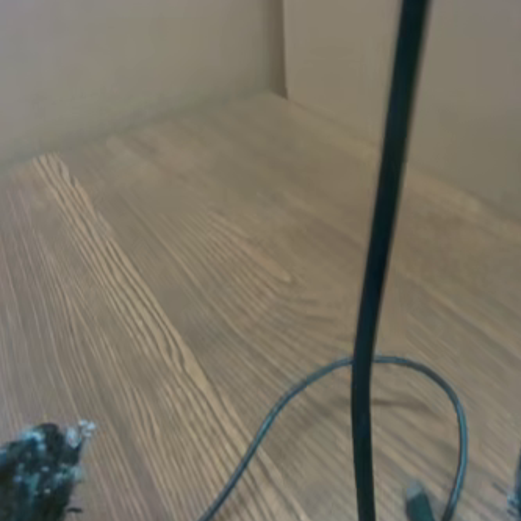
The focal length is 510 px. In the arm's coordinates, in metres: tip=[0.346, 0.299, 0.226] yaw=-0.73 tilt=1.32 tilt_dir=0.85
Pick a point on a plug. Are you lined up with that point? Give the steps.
Plug: pixel (421, 512)
Spot straight below the gripper: below the image
Gap right in the image ≈ 0.066 m
Gap up in the image ≈ 0.099 m
Image right, in the arm's axes = (cos(yaw), sin(yaw)) = (cos(-0.73), sin(-0.73)) = (0.745, -0.667)
Image up, in the arm's axes = (-sin(yaw), cos(yaw)) = (0.667, 0.745)
Move = gap right × image right + gap up × image up = 0.066 × (0.745, -0.667) + 0.099 × (0.667, 0.745) = (0.115, 0.030) m
Target = tip + move = (0.346, 0.299) + (0.115, 0.030) = (0.461, 0.329) m
Length of the move = √(0.115² + 0.030²) = 0.119 m
Lined up (within 0.02 m)? 0.119 ≥ 0.02, so no
